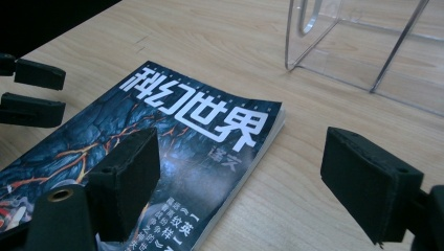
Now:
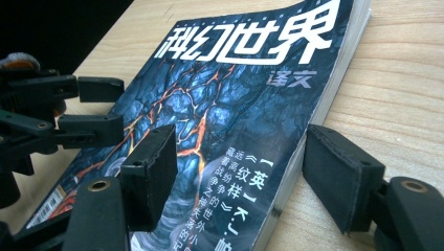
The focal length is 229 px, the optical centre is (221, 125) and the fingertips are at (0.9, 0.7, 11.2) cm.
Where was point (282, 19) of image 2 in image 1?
[230, 104]
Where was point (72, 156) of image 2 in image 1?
[7, 162]
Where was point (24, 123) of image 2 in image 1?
out of view
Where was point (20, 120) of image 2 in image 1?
out of view
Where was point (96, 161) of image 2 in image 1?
[39, 175]
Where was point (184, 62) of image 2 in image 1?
[147, 106]
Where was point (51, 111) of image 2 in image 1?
out of view
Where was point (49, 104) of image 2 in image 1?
out of view
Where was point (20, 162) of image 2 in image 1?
out of view
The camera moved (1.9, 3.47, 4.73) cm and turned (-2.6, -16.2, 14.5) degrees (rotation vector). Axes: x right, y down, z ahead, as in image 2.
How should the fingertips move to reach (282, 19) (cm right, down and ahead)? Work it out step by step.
In image 1: (230, 104)
Lens distortion: small
Without the rotation = (230, 104) rotated by (2.6, 16.2, -14.5) degrees = (290, 82)
Parallax in y = 82 - 19 = 63 px
Pixels from centre = 82 - 125 = -43 px
Depth = (focal length · move down - pixels from centre · move ahead) / parallax = (229 · 3.47 - (-43) · 4.73) / 63 = (794.63 - (-203.39)) / 63 = 998.02 / 63 = 15.8 cm
Right of the camera = (x - centre x) · depth / focal length = (282 - 221) · 15.8 / 229 = 4.2 cm
Down from the camera = (y - centre y) · depth / focal length = (19 - 125) · 15.8 / 229 = -7.3 cm
Offset = (right, down, depth) - fingertips = (4.2, -7.3, 15.8) - (0.9, 0.7, 11.2) = (3.3, -8.0, 4.6) cm
Between the fingers? no
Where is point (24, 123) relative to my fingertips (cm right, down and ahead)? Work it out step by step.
In image 1: out of view, so can't triangulate
Depth ≈ 14.1 cm
Right of the camera ≈ -12.3 cm
Down from the camera ≈ -0.1 cm
Offset = (right, down, depth) - fingertips = (-12.3, -0.1, 14.1) - (0.9, 0.7, 11.2) = (-13.2, -0.8, 2.9) cm
Between the fingers? no
